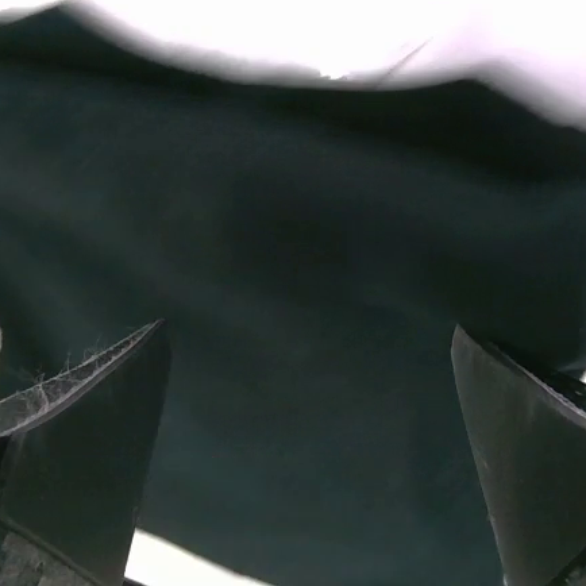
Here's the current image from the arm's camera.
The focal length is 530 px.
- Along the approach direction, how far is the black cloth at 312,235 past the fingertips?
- 0.033 m.
